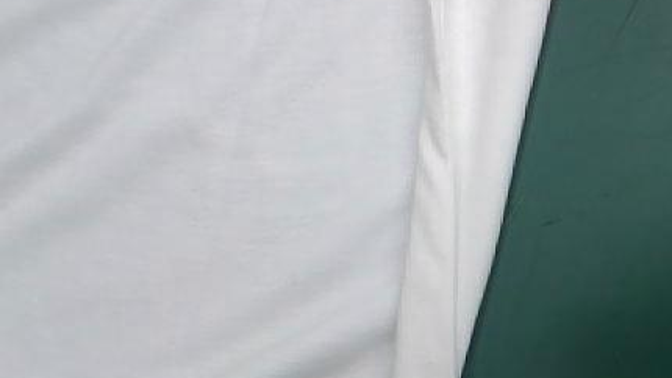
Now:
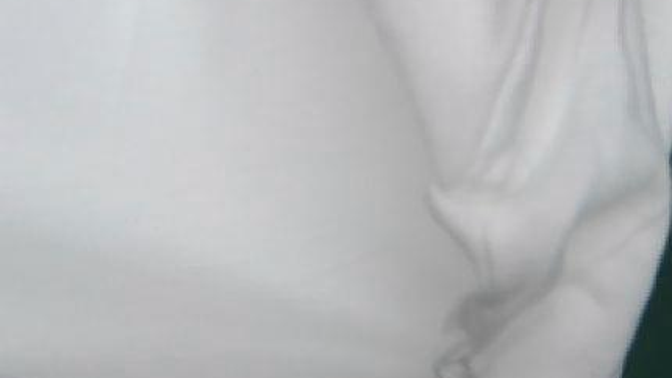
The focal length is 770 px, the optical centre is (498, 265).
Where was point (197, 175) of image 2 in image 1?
[346, 287]
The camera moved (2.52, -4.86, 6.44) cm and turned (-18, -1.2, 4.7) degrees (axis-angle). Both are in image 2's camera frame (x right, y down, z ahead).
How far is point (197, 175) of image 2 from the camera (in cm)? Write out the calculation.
Same point in image 1: (346, 287)
Lens distortion: small
Without the rotation = (346, 287) rotated by (18, 1.2, -4.7) degrees = (349, 52)
Disparity in x = 349 - 197 = 152 px
Pixels from centre = 349 - 498 = -149 px
Depth = (focal length * move right - pixels from centre * move ahead) / disparity = (770 * 2.52 - (-149) * 6.44) / 152 = (1940.4 - (-959.56)) / 152 = 2899.96 / 152 = 19.1 cm
